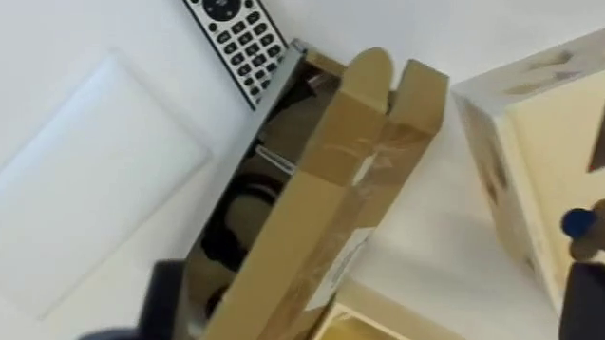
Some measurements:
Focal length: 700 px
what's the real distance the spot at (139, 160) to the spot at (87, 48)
Approx. 10.2 centimeters.
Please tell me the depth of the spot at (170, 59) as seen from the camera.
Approx. 57.0 centimeters.
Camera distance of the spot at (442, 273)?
Approx. 61.4 centimeters.
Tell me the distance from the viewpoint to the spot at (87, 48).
Approx. 56.8 centimeters.
